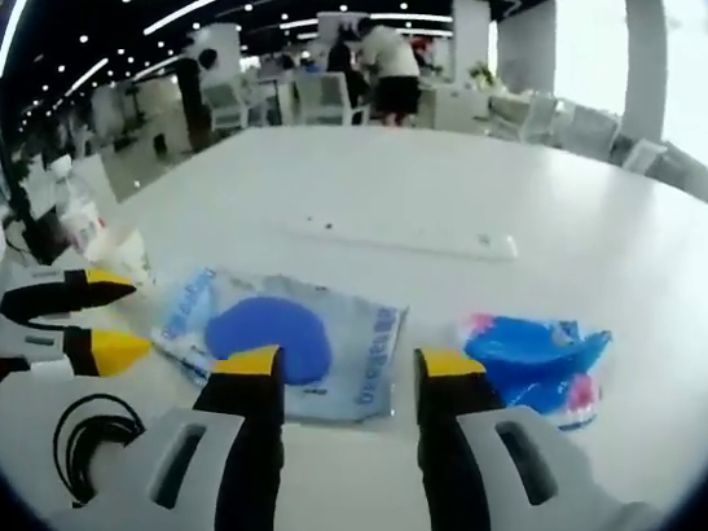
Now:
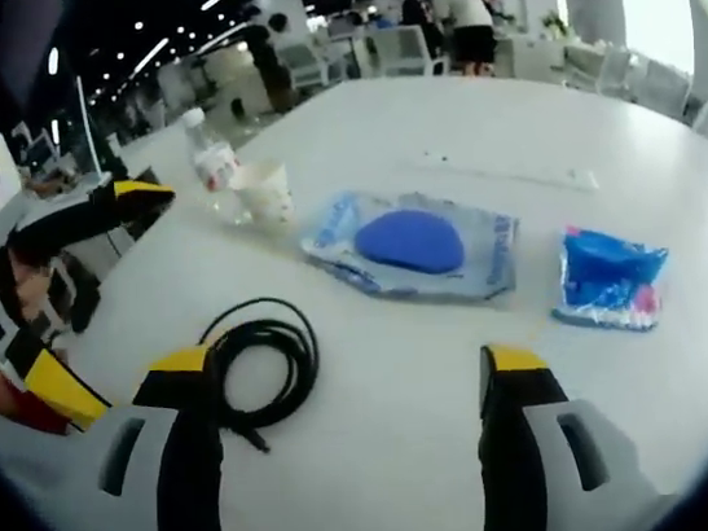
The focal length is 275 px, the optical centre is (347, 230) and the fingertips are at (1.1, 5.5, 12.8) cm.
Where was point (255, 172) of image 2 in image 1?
[113, 237]
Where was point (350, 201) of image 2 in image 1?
[206, 282]
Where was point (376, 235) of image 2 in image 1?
[228, 329]
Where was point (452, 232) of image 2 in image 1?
[320, 329]
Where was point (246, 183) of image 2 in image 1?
[103, 249]
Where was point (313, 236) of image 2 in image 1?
[163, 323]
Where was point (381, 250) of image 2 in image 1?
[231, 350]
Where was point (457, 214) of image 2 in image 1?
[329, 305]
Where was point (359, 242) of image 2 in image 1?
[209, 337]
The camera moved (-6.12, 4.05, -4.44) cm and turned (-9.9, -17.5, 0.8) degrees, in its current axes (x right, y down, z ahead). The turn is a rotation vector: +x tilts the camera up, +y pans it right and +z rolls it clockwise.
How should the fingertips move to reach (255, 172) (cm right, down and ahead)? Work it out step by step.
In image 1: (113, 237)
Lens distortion: too large to triangulate
Estimated depth ≈ 32.8 cm
Right of the camera ≈ -11.5 cm
Down from the camera ≈ -7.3 cm
From the fingertips = (right, down, depth) − fingertips = (-11.5, -7.3, 32.8) − (1.1, 5.5, 12.8) = (-12.6, -12.8, 20.0) cm
Between the fingers? no
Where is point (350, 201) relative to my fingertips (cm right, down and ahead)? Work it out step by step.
In image 1: (206, 282)
Lens distortion: too large to triangulate
Estimated depth ≈ 32.2 cm
Right of the camera = (x − centre x) × depth / focal length = (350 − 347) × 32.2 / 275 = 0.4 cm
Down from the camera = (y − centre y) × depth / focal length = (201 − 230) × 32.2 / 275 = -3.4 cm
From the fingertips = (right, down, depth) − fingertips = (0.4, -3.4, 32.2) − (1.1, 5.5, 12.8) = (-0.7, -8.9, 19.4) cm
Between the fingers? no
